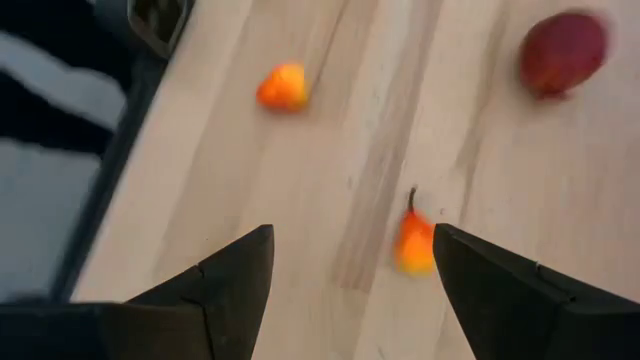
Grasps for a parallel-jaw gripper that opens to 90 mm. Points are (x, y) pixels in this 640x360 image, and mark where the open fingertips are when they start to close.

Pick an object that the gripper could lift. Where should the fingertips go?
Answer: [[376, 236], [443, 241]]

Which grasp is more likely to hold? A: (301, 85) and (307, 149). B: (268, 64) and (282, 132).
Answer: B

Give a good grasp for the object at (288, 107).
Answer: [[248, 101], [320, 91]]

